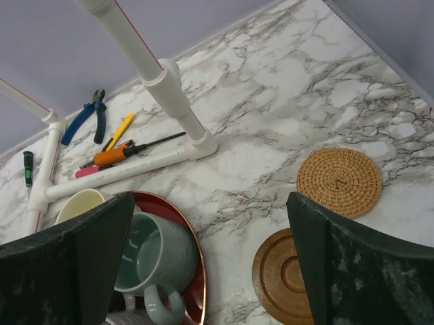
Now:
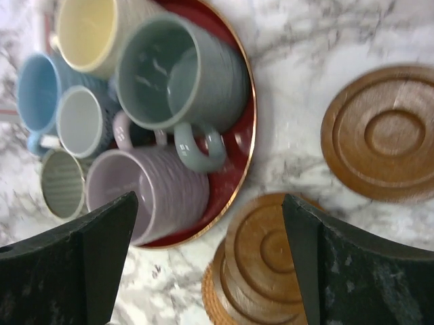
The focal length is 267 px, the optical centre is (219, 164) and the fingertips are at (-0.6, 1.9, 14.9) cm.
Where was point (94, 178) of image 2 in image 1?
out of view
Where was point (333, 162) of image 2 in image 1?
[265, 302]
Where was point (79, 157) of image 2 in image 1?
out of view
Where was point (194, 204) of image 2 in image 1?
out of view
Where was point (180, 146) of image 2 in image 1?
[148, 305]
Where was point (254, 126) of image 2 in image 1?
[204, 282]
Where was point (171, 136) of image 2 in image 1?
[141, 297]
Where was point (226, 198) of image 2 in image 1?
out of view
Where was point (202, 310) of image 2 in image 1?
out of view
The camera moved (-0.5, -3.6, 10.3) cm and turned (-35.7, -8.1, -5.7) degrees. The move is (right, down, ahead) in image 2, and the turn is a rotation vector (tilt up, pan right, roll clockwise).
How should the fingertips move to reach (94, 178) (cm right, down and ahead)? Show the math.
Match in image 1: out of view, so can't triangulate
Depth: about 26.0 cm
Right of the camera = (x - centre x) * depth / focal length = (94 - 219) * 26.0 / 267 = -12.2 cm
Down from the camera = (y - centre y) * depth / focal length = (178 - 164) * 26.0 / 267 = 1.4 cm
From the fingertips = (right, down, depth) - fingertips = (-12.2, 1.4, 26.0) - (-0.6, 1.9, 14.9) = (-11.6, -0.5, 11.1) cm
Between the fingers? no
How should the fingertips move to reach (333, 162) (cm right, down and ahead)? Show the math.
Match in image 1: (265, 302)
Lens distortion: small
With the camera's turn undone = (265, 302) rotated by (35.7, 8.1, 5.7) degrees = (294, 131)
Shift in x = 294 - 333 = -39 px
Pixels from centre = 294 - 219 = 75 px
Depth = (focal length * move right - pixels from centre * move ahead) / shift = (267 * (-0.5) - 75 * 10.3) / (-39) = (-133.5 - 772.5) / (-39) = -906 / (-39) = 23.2 cm
Right of the camera = (x - centre x) * depth / focal length = (333 - 219) * 23.2 / 267 = 9.9 cm
Down from the camera = (y - centre y) * depth / focal length = (162 - 164) * 23.2 / 267 = -0.2 cm
From the fingertips = (right, down, depth) - fingertips = (9.9, -0.2, 23.2) - (-0.6, 1.9, 14.9) = (10.5, -2.1, 8.3) cm
Between the fingers? no
